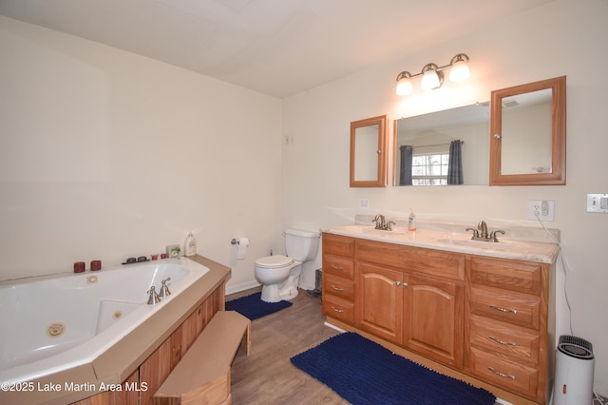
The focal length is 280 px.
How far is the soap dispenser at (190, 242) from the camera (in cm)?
268.8
